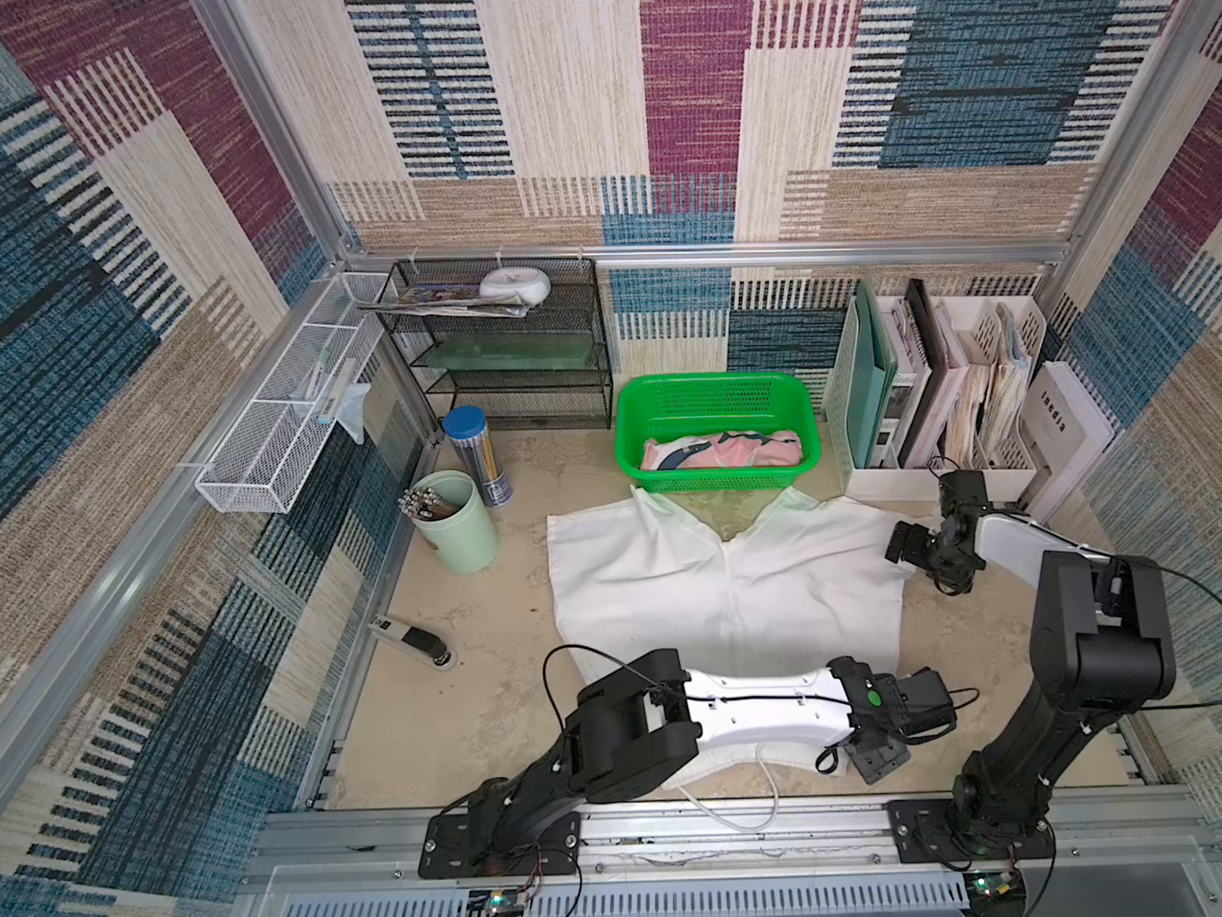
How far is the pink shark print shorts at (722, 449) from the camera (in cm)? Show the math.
Real size ≈ 29.7 cm
Edges: (642, 453), (801, 445)
Apparent size = √((801 − 642)² + (453 − 445)²) = 159 px
Focal length ≈ 580 px
Distance = focal length × real size ÷ apparent size = 580 × 29.7 ÷ 159 = 108.3 cm
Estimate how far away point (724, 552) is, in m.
0.995
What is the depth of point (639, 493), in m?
1.047
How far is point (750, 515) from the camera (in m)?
1.078
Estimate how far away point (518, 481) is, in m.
1.151
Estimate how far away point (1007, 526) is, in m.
0.669
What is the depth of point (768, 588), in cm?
96.1
